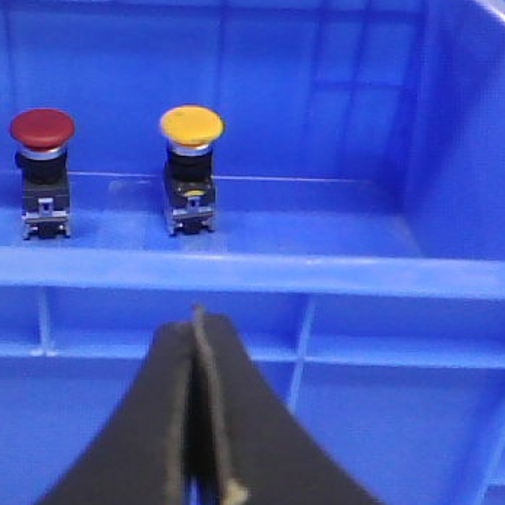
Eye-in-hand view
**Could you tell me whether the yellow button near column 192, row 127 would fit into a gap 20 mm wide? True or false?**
false

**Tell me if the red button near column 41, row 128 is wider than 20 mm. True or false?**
true

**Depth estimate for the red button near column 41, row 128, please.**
It's 424 mm away.

